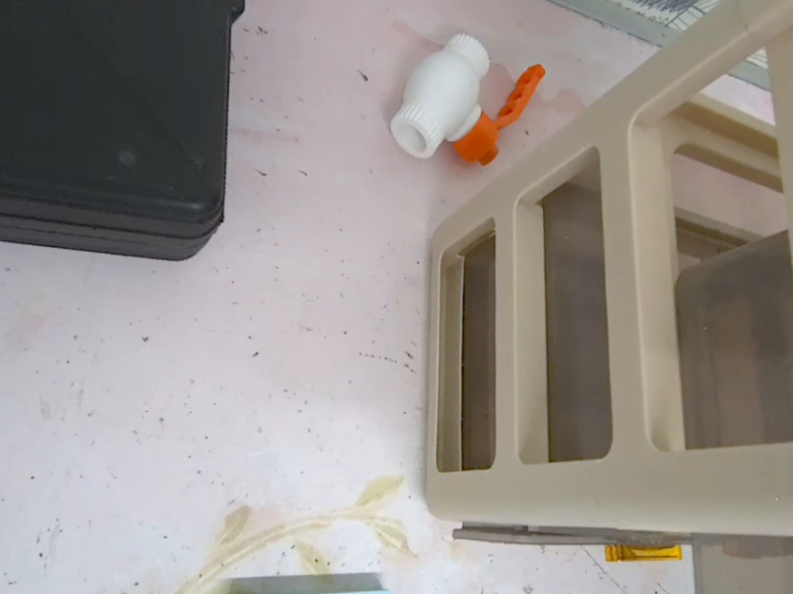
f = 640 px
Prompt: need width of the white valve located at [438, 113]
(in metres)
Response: 0.047

